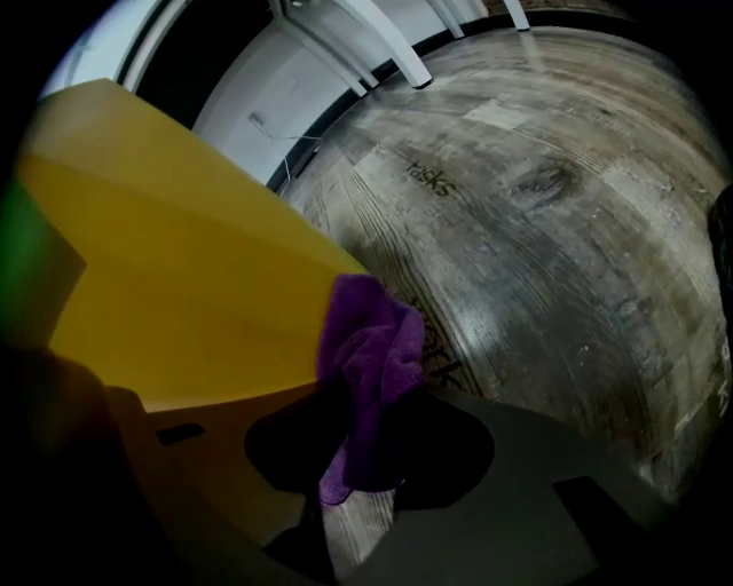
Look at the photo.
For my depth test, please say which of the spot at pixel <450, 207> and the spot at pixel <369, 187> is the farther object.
the spot at pixel <369, 187>
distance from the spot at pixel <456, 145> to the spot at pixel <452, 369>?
10.6 inches
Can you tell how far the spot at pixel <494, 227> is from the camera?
5.0 inches
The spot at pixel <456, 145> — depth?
6.9 inches
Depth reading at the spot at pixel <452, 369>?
4.7 inches
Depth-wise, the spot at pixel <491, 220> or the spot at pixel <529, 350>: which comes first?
the spot at pixel <529, 350>
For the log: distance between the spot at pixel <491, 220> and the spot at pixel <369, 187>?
8.4 inches
